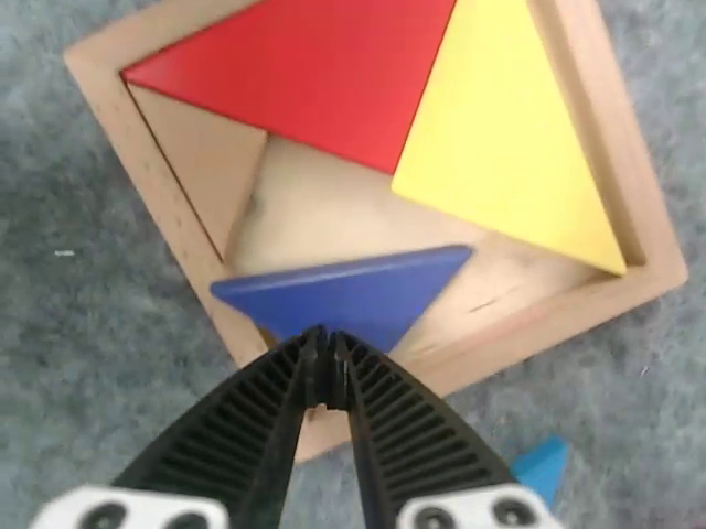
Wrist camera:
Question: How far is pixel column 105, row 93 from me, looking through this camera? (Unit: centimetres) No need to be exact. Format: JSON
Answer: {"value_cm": 12}

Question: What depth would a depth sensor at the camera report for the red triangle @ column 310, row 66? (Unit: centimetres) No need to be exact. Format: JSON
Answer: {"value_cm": 12}

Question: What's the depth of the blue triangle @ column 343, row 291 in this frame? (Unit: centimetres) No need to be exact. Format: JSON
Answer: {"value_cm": 13}

